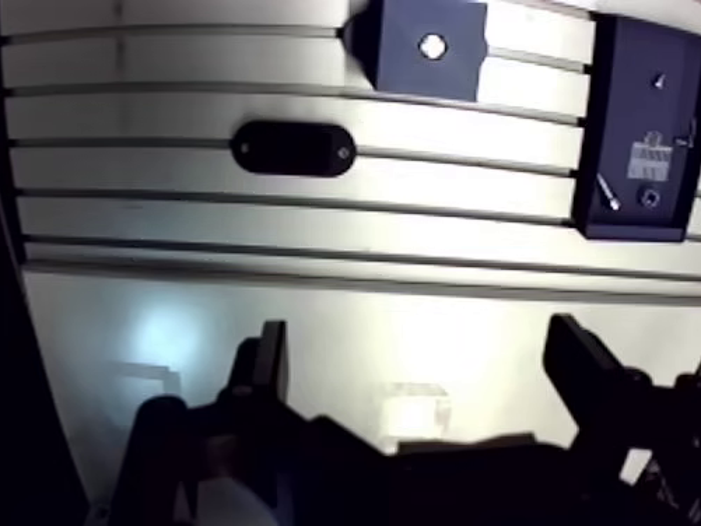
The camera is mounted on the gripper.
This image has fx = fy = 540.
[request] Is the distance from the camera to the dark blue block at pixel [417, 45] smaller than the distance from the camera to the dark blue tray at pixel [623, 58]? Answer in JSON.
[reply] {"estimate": true}
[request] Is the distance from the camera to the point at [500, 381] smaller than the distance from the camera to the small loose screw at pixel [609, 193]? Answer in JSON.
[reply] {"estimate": false}
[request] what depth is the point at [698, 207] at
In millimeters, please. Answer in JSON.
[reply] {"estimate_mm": 493}
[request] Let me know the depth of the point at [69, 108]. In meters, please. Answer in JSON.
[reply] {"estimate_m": 0.417}
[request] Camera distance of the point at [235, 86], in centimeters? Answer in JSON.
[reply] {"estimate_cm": 42.8}
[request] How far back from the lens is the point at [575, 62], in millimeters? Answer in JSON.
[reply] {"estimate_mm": 430}
